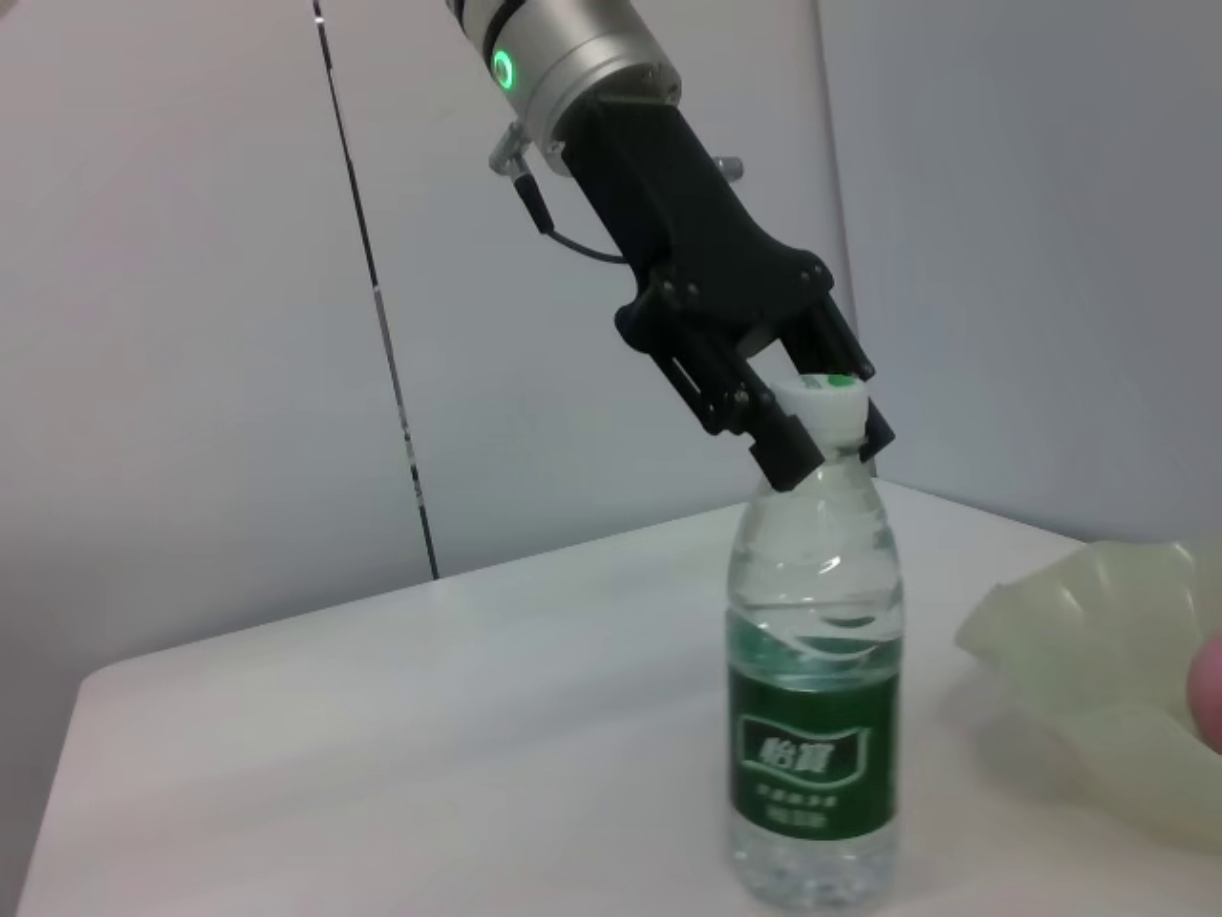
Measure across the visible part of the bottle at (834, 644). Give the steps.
True size ≈ 5.8 cm
Edge pixels: (728, 644), (902, 644)
Size in pixels = 902 - 728 = 174 px
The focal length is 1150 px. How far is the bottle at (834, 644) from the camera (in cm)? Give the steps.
Distance = focal length * true size / size in pixels = 1150 * 5.8 / 174 = 38.3 cm
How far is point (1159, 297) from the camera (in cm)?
62.2
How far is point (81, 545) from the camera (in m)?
0.777
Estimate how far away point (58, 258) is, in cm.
74.4
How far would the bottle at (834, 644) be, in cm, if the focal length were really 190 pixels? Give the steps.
Distance = focal length * true size / size in pixels = 190 * 5.8 / 174 = 6.3 cm
